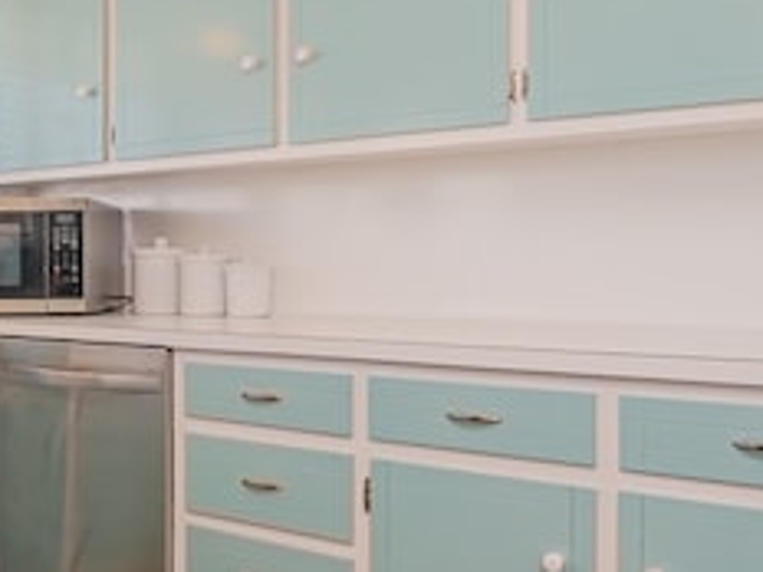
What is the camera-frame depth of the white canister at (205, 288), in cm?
259.4
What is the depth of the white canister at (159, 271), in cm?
267.8
